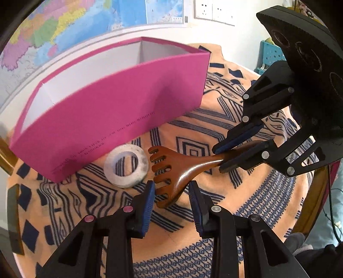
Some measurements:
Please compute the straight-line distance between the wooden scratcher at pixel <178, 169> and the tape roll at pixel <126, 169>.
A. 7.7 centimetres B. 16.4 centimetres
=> A. 7.7 centimetres
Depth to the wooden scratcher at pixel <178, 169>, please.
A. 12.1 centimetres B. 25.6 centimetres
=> A. 12.1 centimetres
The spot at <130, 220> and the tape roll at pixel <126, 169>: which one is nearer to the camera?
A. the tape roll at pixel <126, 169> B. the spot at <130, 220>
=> B. the spot at <130, 220>
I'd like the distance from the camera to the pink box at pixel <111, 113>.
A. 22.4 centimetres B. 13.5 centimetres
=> B. 13.5 centimetres
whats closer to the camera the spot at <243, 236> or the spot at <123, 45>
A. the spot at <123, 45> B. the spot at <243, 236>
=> B. the spot at <243, 236>
